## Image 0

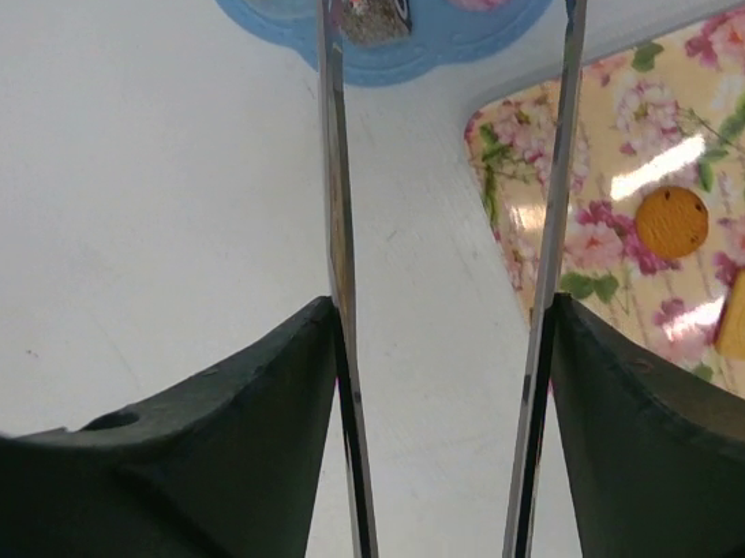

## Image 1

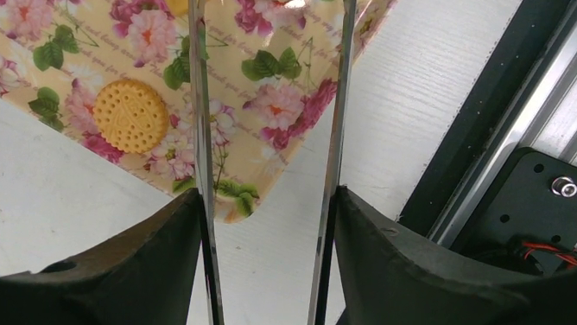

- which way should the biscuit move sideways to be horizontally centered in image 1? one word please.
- right
